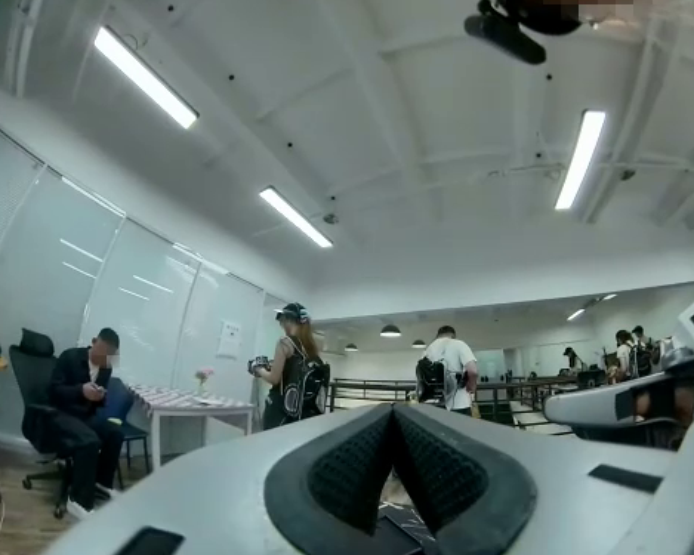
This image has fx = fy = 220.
Query: Give the depth of the spot at pixel (395, 264) relative to the camera. Use m. Number only.
Result: 3.9
Query: Give the depth of the spot at pixel (206, 419) relative to the camera. Use m. Number only.
Result: 2.3
Query: Give the depth of the spot at pixel (293, 255) relative to the camera. Use m. Number only.
Result: 4.3
Query: Give the depth of the spot at pixel (398, 142) relative to the camera. Use m. Number only.
Result: 2.5
Query: Give the depth of the spot at pixel (496, 335) relative to the camera. Use m. Number only.
Result: 4.2
Query: Give the depth of the spot at pixel (450, 387) relative to the camera. Use m. Number only.
Result: 1.6
Query: Any idea how far the spot at pixel (204, 188) is from the spot at pixel (206, 419) (m)? Number only.
Result: 3.0
Query: What's the range from the camera to the spot at pixel (204, 188) (m)? Number only.
Result: 2.9
